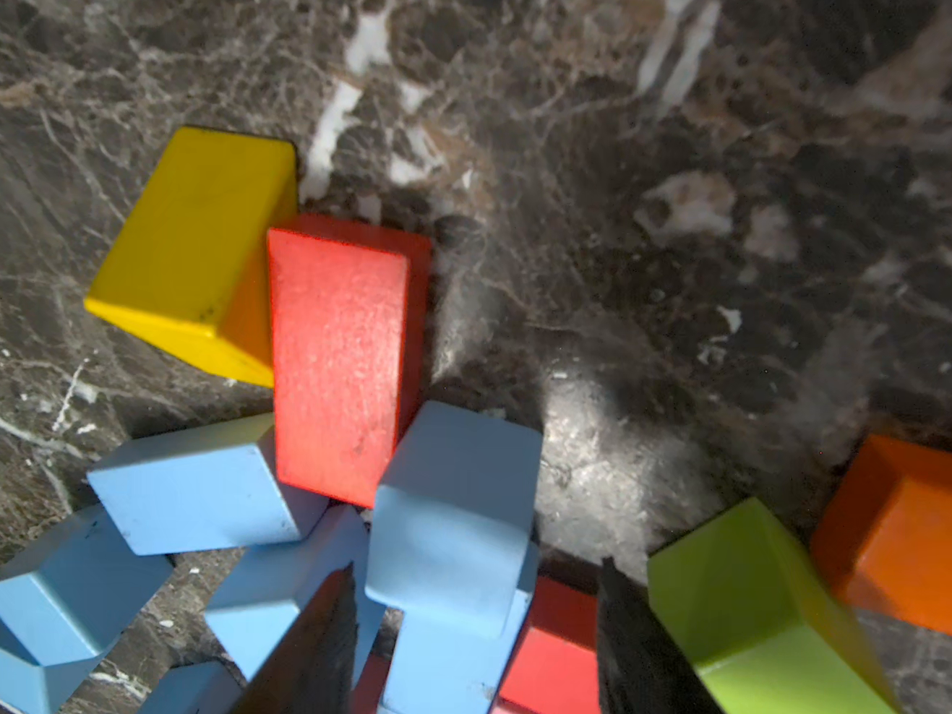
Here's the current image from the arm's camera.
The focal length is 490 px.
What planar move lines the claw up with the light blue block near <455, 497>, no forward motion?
left by 0.3 cm; up by 1.9 cm

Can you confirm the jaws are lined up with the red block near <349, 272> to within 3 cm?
no

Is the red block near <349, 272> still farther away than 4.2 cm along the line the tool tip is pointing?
no

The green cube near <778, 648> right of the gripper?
yes

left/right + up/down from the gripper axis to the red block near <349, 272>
left by 2.4 cm; up by 5.3 cm

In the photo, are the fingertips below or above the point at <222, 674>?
above

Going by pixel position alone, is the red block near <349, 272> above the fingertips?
yes

